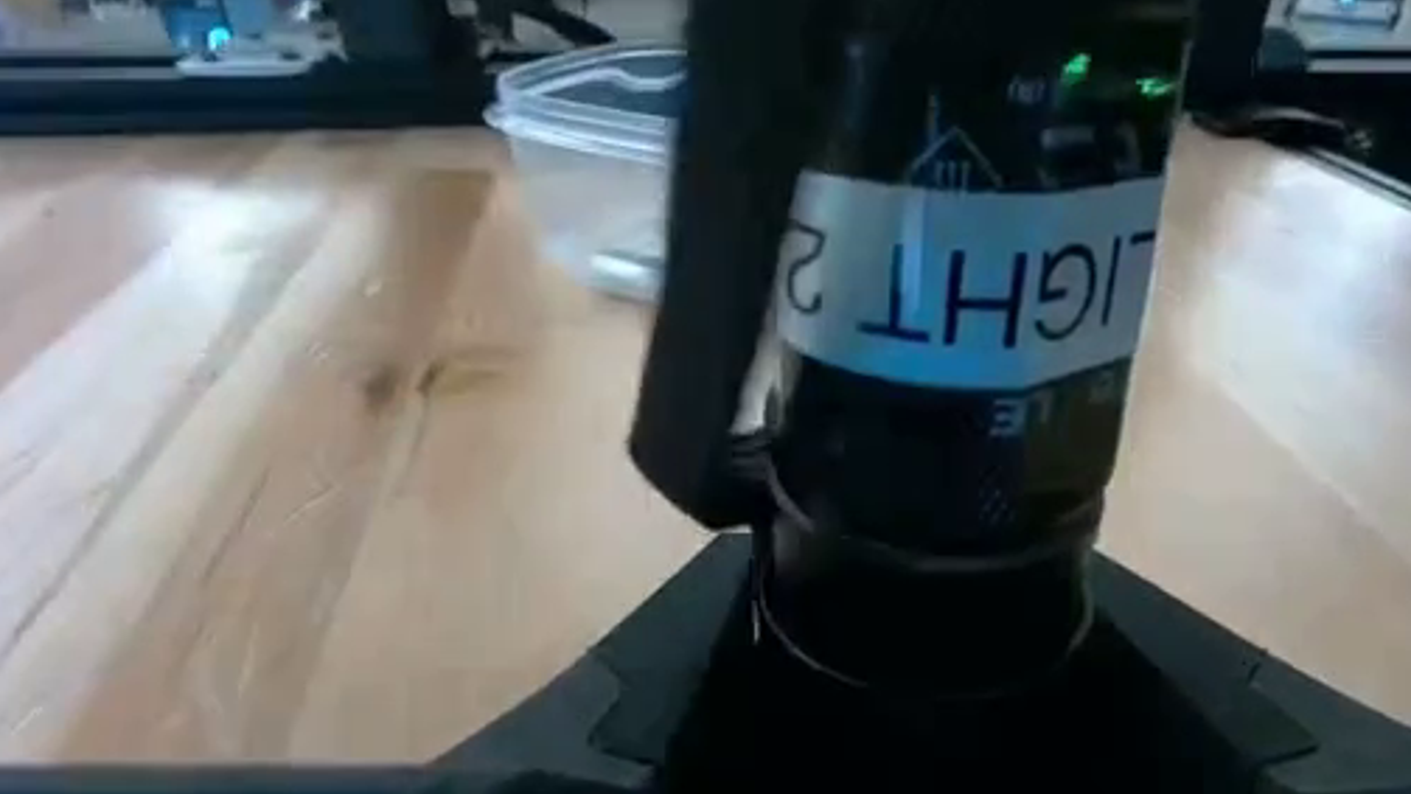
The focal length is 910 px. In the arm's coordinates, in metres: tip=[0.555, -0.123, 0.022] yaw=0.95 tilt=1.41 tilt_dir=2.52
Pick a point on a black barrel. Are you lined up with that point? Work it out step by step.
Black barrel: at (955, 411)
Where the gripper would land, going straight down: (874, 767)
Gap right in the image ≈ 0.000 m
Gap up in the image ≈ -0.029 m, ignoring height (the point only appears above the landing spot because of the viewpoint)
Image right, in the arm's axes = (cos(yaw), sin(yaw)) = (cos(0.95), sin(0.95)) = (0.582, 0.813)
Image up, in the arm's axes = (-sin(yaw), cos(yaw)) = (-0.813, 0.582)
Move = gap right · image right + gap up · image up = 0.000 · (0.582, 0.813) + (-0.029) · (-0.813, 0.582) = (0.024, -0.017) m
Target = tip + move = (0.555, -0.123) + (0.024, -0.017) = (0.579, -0.140) m
Distance to move = √(0.024² + (-0.017)²) = 0.029 m
Lined up (within 0.02 m)? 0.029 ≥ 0.02, so no
